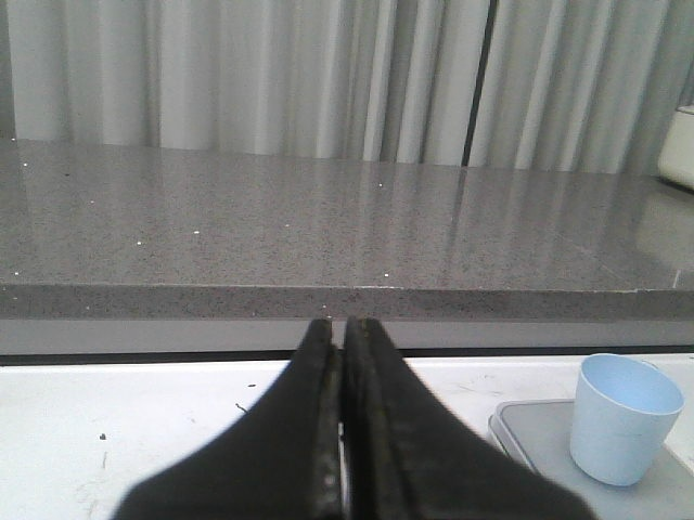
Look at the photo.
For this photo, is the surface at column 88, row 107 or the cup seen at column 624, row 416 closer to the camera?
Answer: the cup seen at column 624, row 416
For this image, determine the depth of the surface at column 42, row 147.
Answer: 105.5cm
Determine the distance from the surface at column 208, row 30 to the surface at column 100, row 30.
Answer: 20.5cm
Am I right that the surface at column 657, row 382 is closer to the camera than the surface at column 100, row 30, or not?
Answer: yes
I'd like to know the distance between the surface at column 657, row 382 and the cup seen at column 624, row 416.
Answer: 6.0cm
